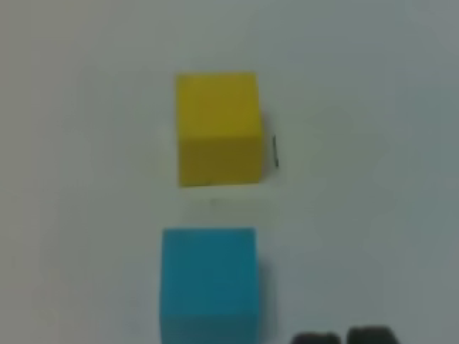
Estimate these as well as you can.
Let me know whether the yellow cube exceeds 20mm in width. Yes
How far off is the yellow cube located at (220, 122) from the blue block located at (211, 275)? Approximately 78mm
